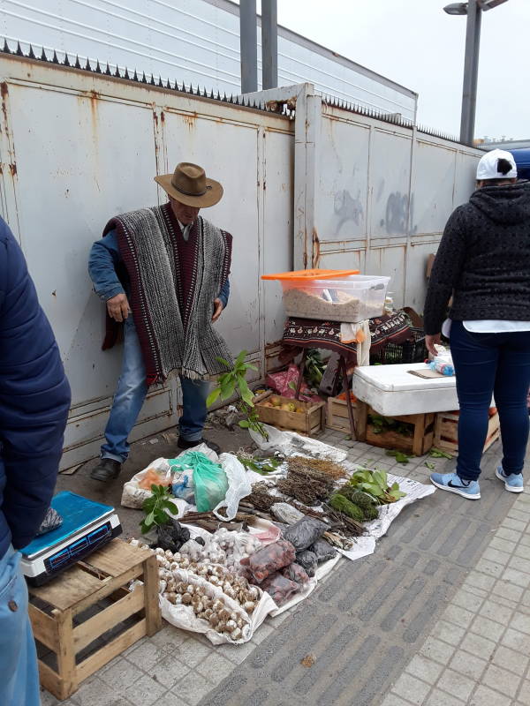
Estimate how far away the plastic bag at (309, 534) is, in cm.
301.8
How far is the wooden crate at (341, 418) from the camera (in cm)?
478.5
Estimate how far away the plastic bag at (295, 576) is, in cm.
276.6
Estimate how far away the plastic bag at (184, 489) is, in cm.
344.1
